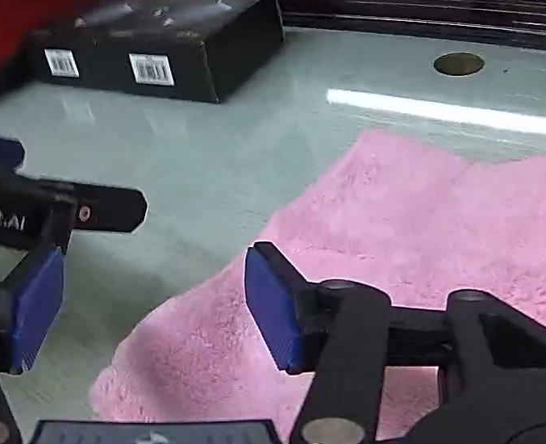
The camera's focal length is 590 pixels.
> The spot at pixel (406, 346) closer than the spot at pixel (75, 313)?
yes
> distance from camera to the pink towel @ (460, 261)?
20.1 centimetres
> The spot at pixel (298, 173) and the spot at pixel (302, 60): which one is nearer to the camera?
the spot at pixel (298, 173)
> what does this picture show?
A black and blue robot gripper over a table with a pink towel on it and a black box behind.
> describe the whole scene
A pink fuzzy towel is spread over a pale grey-green tabletop, with black gripper parts with blue pads in the foreground. A black box with two white barcode labels sits at the back left. There's a round dark hole in the table at the back right and a bright strip of reflected light near it.
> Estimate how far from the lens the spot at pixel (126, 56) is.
40.9 centimetres
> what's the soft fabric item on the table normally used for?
wiping or drying things
